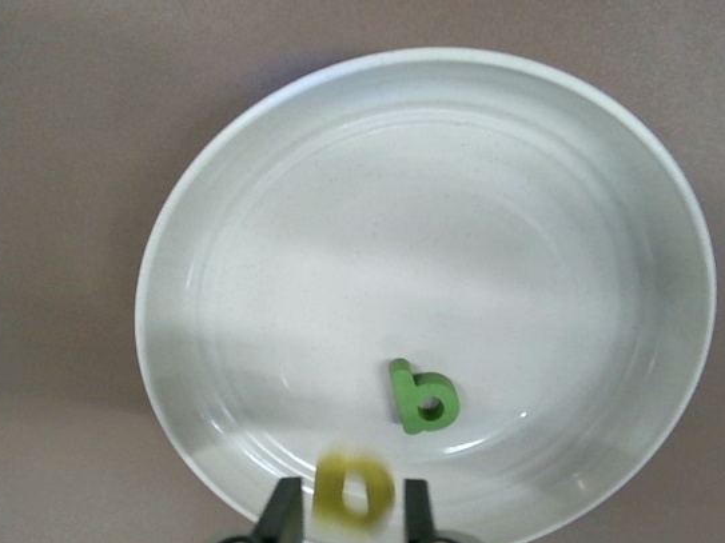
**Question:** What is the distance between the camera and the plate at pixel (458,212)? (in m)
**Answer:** 0.179m

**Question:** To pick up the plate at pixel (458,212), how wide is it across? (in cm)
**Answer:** 19.1cm

